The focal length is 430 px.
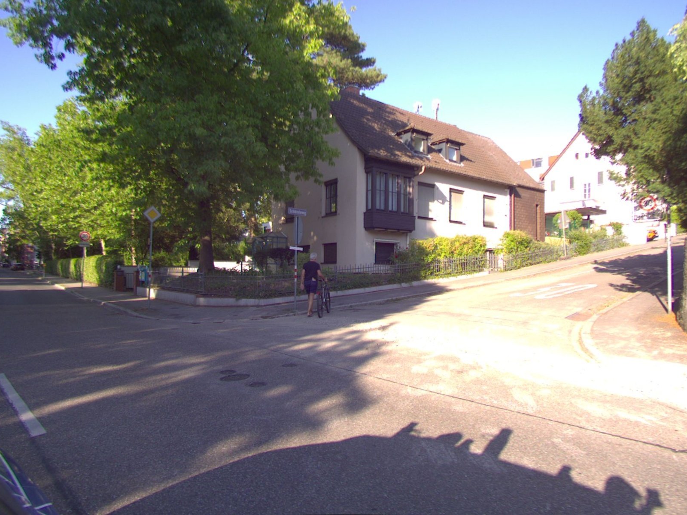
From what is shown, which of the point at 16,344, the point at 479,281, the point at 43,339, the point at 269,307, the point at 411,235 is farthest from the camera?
the point at 411,235

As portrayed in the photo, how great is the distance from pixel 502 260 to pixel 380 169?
819cm

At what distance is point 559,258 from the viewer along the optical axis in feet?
84.9

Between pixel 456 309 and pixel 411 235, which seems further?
pixel 411 235

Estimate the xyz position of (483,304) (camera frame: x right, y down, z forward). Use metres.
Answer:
(3.98, 1.31, 12.15)

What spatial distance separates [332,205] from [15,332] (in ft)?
54.0

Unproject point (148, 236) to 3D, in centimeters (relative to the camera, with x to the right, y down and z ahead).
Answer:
(-1208, -126, 2668)

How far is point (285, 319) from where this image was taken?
38.9 feet

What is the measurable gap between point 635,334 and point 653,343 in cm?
66

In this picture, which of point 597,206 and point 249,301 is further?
point 597,206

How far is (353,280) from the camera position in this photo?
17.2m

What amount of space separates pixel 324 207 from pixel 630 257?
58.1 feet

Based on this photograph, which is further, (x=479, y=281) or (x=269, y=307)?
(x=479, y=281)

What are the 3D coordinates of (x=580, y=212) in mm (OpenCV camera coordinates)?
(20105, -3703, 36107)

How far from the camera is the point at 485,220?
26401 mm

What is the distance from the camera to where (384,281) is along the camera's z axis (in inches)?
702

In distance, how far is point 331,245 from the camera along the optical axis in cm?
2224

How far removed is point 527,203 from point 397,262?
1306 cm

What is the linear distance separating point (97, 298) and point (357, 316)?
15568mm

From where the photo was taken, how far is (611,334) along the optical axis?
25.9ft

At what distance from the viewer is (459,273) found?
2054 cm

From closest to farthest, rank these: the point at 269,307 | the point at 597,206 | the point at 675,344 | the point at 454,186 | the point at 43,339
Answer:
the point at 675,344, the point at 43,339, the point at 269,307, the point at 454,186, the point at 597,206

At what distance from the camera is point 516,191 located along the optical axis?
28.2 m
